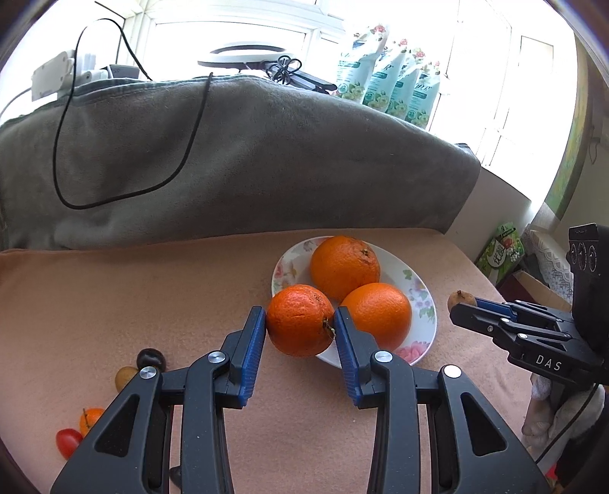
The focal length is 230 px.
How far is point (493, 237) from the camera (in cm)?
59.0
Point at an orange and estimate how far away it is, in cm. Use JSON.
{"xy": [299, 321], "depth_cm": 11.2}
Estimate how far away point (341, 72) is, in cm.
36.2
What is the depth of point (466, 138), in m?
1.242
